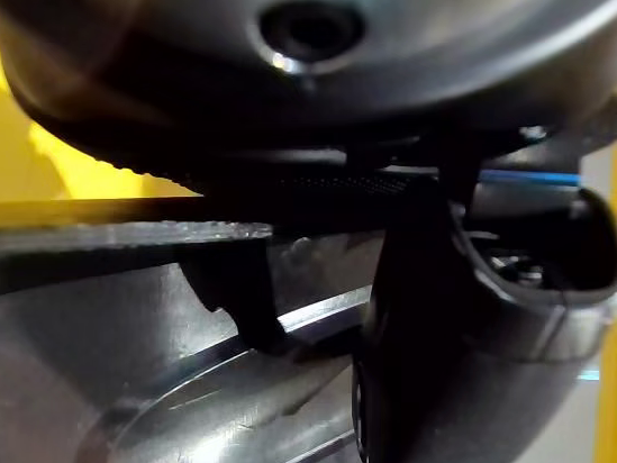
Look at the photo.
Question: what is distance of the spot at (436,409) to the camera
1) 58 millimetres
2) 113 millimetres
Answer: 1) 58 millimetres

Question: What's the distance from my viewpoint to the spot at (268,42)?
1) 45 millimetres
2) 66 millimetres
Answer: 1) 45 millimetres

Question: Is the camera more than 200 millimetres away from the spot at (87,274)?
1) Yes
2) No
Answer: 2) No

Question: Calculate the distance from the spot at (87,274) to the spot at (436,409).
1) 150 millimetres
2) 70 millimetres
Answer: 2) 70 millimetres

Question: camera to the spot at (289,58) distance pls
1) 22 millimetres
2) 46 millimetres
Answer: 2) 46 millimetres

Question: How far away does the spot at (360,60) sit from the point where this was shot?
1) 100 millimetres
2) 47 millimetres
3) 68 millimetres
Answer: 2) 47 millimetres

